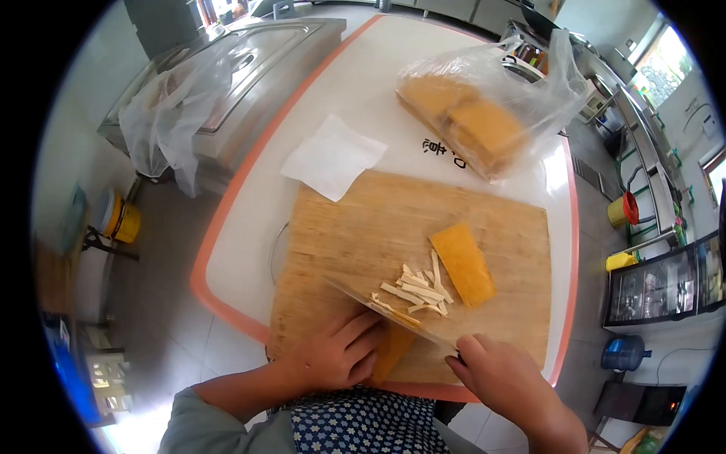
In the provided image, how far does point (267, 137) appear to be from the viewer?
429 mm

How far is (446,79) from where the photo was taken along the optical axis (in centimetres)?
30.3

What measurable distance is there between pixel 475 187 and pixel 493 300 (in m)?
0.209

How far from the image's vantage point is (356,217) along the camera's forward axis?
364mm

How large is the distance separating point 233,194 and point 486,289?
0.485 meters

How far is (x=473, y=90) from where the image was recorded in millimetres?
296

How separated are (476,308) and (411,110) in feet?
1.345

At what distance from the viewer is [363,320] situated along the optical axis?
0.281 meters

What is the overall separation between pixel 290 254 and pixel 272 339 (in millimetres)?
136

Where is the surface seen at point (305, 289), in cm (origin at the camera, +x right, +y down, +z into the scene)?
(-11.7, 8.6, 32.4)

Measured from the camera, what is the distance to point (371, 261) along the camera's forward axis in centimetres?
34.7

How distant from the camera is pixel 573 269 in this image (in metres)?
0.394

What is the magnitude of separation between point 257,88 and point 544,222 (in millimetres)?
709

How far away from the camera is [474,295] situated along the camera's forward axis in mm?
334

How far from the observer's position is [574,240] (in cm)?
42.4

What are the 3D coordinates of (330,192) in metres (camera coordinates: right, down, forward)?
(-0.087, -0.064, 0.369)

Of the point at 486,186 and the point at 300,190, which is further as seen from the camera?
the point at 486,186

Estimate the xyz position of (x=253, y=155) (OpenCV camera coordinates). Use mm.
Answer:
(-275, -159, 415)

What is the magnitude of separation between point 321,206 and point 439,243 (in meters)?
0.196
